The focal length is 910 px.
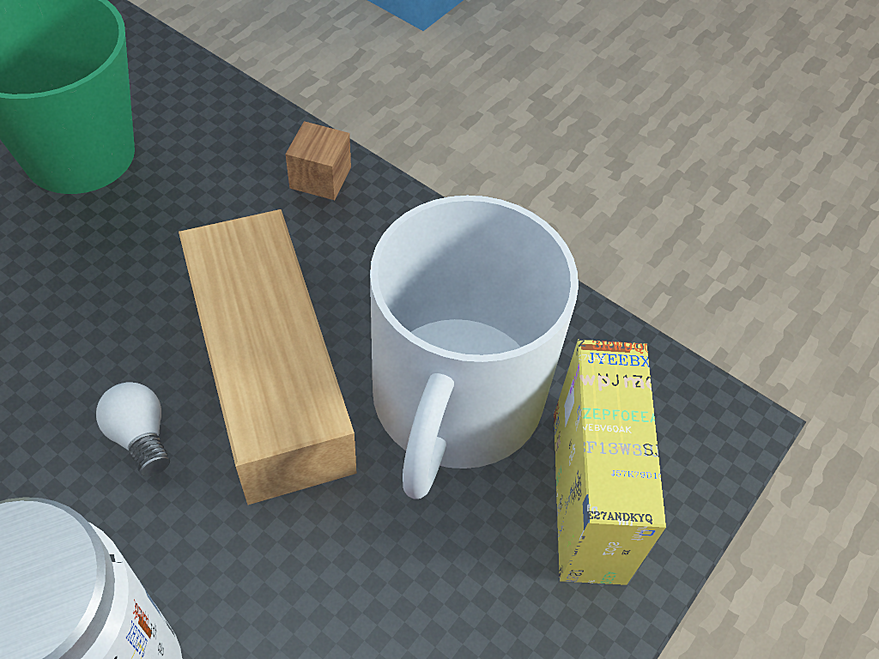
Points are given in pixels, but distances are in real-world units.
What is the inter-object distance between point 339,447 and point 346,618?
0.230 ft

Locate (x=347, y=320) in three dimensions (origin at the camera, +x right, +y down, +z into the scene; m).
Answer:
(-0.047, -0.005, 0.459)

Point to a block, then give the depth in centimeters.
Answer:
(268, 357), 39.6 centimeters

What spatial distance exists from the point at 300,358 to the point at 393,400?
45 millimetres

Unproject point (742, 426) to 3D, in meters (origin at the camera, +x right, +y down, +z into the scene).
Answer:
(0.145, 0.047, 0.437)

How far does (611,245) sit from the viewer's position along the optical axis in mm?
1490

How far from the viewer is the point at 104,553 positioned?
27.0 centimetres

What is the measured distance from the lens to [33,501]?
0.275 metres

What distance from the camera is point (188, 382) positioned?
435mm

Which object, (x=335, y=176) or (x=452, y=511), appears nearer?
(x=452, y=511)

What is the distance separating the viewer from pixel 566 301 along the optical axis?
1.203ft

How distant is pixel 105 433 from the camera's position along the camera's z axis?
1.315 ft

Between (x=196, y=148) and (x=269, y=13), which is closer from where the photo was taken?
(x=196, y=148)

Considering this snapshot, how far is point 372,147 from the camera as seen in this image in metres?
1.588

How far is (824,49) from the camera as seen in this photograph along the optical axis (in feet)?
5.904

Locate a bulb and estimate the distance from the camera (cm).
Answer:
(134,425), 39.5 cm

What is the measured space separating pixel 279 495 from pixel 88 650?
5.55 inches

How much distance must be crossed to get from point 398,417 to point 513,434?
0.169ft

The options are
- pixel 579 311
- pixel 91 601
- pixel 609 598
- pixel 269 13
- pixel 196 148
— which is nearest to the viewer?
pixel 91 601
